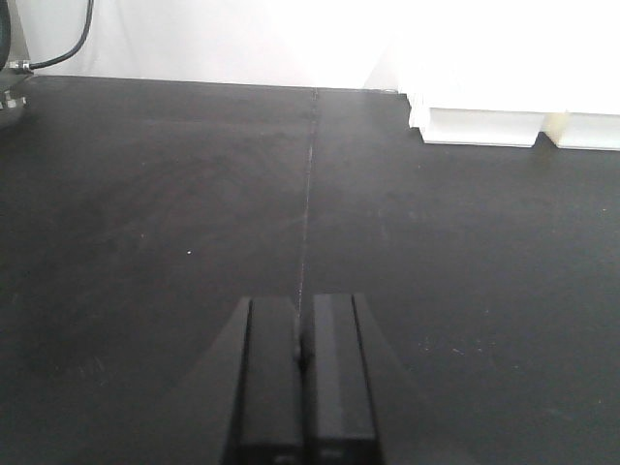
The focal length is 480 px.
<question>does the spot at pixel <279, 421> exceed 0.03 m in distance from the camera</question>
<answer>Yes.</answer>
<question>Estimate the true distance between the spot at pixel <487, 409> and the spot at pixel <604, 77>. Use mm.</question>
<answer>Approximately 630 mm.</answer>
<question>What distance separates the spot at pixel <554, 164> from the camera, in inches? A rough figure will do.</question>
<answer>Approximately 21 in.</answer>
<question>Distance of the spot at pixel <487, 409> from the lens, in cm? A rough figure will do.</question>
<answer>Approximately 28 cm.</answer>
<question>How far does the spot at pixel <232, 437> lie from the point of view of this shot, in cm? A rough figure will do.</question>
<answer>Approximately 7 cm.</answer>
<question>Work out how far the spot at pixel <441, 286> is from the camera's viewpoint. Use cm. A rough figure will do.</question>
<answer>Approximately 37 cm.</answer>
